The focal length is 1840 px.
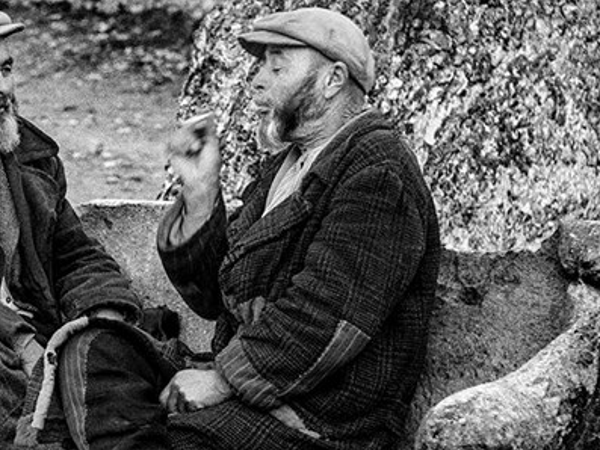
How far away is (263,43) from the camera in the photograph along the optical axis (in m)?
4.29

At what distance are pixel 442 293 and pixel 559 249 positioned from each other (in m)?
0.40

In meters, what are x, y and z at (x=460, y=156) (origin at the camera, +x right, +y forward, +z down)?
(0.48, 5.68, -0.21)

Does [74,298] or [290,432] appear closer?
[290,432]

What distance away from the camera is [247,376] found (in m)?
4.08

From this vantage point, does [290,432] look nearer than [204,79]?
Yes

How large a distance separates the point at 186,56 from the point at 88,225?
10.6 m

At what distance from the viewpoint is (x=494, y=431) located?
150 inches

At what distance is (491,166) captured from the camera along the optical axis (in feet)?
18.5

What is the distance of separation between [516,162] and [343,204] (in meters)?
1.63

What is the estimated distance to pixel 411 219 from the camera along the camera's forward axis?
4081 mm

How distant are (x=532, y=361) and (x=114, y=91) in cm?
1174

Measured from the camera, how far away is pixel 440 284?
14.6 feet

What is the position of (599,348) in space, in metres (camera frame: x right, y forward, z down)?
(0.63, 4.03, 0.26)

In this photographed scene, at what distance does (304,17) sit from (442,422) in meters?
1.03

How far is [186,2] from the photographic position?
1707cm

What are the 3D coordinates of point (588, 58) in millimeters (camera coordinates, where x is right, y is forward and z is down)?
(845, 5624, -491)

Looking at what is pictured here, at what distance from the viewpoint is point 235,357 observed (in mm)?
4105

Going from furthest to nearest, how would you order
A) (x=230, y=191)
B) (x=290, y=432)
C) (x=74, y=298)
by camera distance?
(x=230, y=191), (x=74, y=298), (x=290, y=432)

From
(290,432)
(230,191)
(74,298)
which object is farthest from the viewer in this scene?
(230,191)

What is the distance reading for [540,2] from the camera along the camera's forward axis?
18.7 ft

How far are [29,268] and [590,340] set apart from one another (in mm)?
1720

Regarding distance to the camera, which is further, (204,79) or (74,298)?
(204,79)
